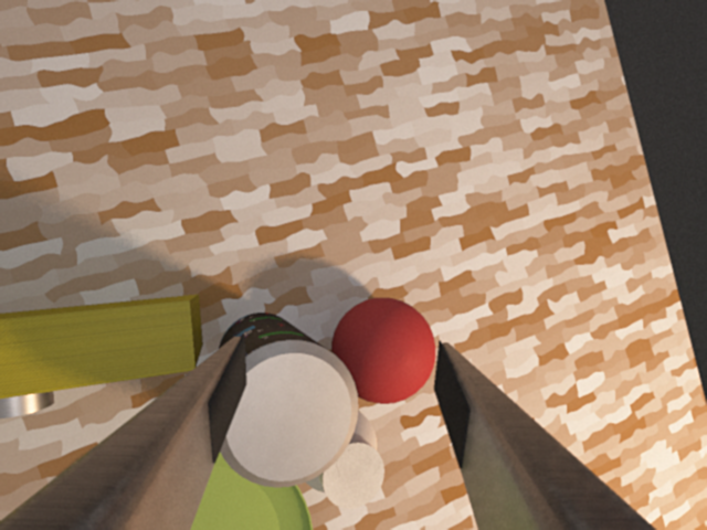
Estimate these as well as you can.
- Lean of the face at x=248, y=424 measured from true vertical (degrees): 90 deg
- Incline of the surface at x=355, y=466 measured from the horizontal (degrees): 0 deg
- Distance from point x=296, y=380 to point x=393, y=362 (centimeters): 9.6 cm
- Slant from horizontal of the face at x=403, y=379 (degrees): 22 deg
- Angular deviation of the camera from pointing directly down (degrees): 17 deg
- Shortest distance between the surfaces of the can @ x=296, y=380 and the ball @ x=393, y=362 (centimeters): 1.5 cm
